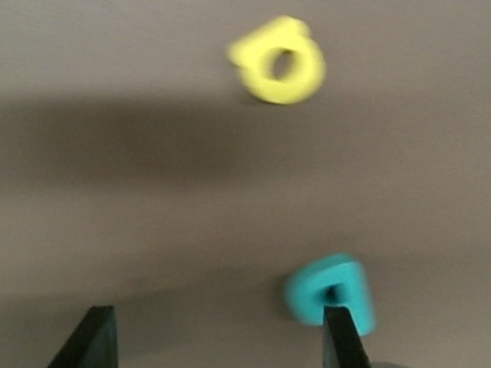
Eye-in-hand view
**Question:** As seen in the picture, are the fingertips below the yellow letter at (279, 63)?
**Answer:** Yes.

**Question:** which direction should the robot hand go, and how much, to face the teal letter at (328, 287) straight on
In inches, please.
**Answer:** The end effector points straight at the teal letter at (328, 287) after shifting 1.5 inches right and 0.0 inches up.

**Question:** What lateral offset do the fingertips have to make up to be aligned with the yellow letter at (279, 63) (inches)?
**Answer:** Relative to the jaws, the side-to-side position of the yellow letter at (279, 63) is 0.8 inches right.

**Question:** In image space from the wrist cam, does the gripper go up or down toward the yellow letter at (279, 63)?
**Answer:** To point right at the yellow letter at (279, 63), the image-frame shift for the gripper is up.

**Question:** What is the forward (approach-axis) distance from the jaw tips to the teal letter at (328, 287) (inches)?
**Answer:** Counting only the direction the gripper points, the teal letter at (328, 287) is ahead of the jaw tips by 1.3 inches.

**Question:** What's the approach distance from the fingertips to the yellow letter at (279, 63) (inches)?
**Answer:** Moving straight along its axis, the tool tip reaches the level of the yellow letter at (279, 63) after 1.0 inches.

